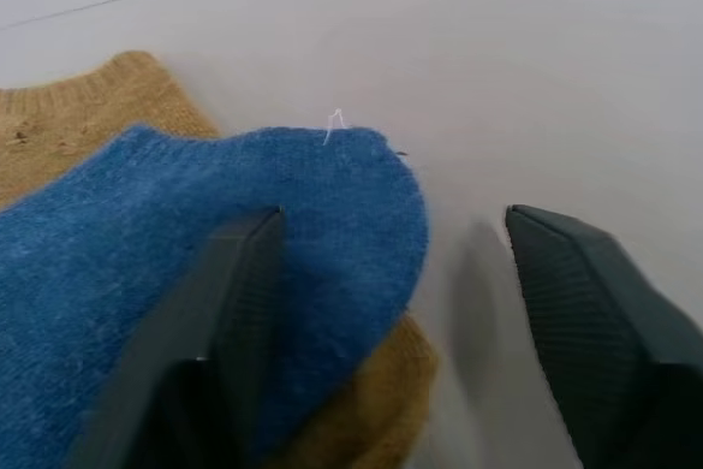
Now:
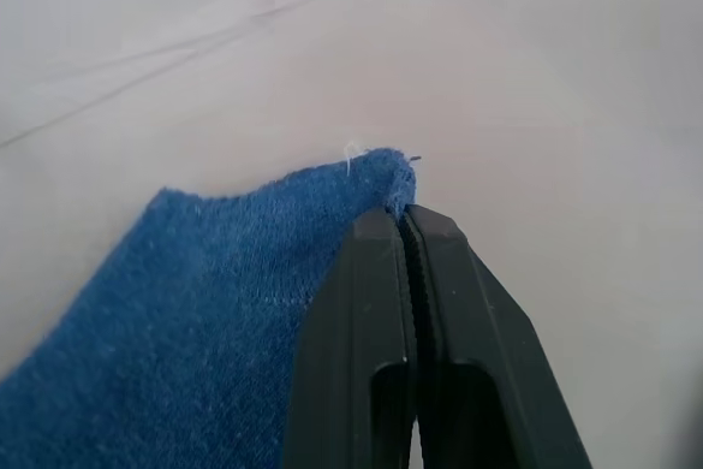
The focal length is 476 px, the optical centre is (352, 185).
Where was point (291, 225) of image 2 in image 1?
moved
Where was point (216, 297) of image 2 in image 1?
moved
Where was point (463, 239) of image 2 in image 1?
on the gripper
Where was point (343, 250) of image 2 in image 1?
on the gripper
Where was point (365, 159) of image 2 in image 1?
moved
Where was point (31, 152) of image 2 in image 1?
out of view
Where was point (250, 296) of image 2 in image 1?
moved
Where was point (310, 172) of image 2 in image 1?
moved
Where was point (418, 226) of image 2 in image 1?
on the gripper
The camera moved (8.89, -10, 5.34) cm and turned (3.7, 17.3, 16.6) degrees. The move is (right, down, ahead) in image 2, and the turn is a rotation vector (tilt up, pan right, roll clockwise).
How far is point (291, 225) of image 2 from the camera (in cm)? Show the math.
Same point in image 1: it moved, so can't triangulate
Depth ≈ 12.2 cm
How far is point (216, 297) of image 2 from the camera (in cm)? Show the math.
Same point in image 1: it moved, so can't triangulate
Depth ≈ 11.1 cm
